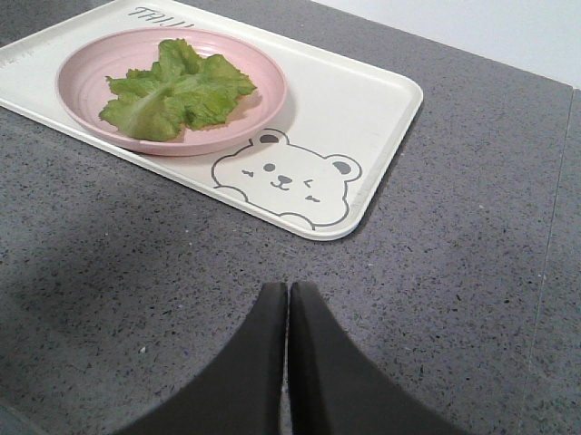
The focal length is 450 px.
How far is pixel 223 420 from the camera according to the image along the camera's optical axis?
0.061 metres

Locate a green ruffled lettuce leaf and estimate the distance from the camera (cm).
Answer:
(177, 88), 40.7 cm

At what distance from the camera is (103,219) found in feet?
1.057

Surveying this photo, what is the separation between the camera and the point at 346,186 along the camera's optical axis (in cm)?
38.2

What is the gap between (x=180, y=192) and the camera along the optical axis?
13.84 inches

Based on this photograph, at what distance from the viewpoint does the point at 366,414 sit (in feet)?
0.208

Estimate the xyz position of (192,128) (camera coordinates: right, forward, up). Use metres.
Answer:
(-0.086, 0.396, 0.063)

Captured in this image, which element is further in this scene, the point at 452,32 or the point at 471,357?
the point at 452,32

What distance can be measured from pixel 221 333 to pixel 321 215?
0.124m

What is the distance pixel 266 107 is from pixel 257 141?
0.148 ft

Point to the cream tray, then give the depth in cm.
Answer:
(364, 100), 48.5 cm

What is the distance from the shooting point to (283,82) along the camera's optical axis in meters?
0.435

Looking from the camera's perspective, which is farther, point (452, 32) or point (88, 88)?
point (452, 32)

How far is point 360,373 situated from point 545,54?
62.5cm

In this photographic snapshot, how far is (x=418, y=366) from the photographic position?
27.5cm

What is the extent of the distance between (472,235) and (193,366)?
9.34 inches

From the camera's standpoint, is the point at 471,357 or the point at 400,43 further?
the point at 400,43

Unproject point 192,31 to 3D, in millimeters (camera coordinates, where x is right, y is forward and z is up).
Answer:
(-104, 484, 180)

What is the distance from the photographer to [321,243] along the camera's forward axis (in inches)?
13.19

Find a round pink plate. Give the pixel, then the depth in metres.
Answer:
(82,74), 0.421 metres
